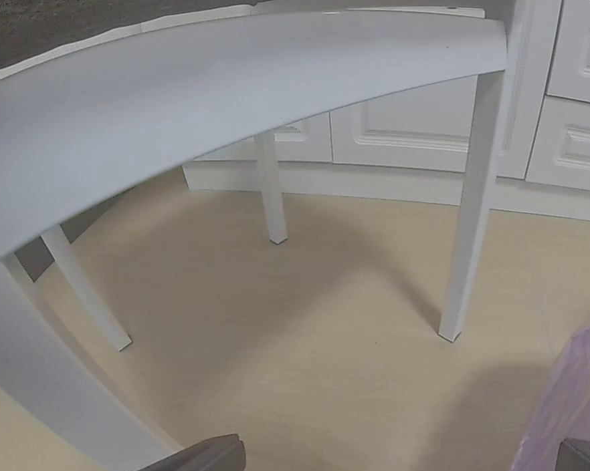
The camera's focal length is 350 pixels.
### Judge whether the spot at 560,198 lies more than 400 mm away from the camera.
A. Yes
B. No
A.

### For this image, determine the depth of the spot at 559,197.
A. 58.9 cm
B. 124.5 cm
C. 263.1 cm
A.

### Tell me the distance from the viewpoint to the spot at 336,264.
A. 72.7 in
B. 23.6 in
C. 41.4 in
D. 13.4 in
B.

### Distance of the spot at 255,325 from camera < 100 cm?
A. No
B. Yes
B.

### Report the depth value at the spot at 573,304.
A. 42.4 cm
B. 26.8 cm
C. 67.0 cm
A.

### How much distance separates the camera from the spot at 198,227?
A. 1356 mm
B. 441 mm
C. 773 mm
C.

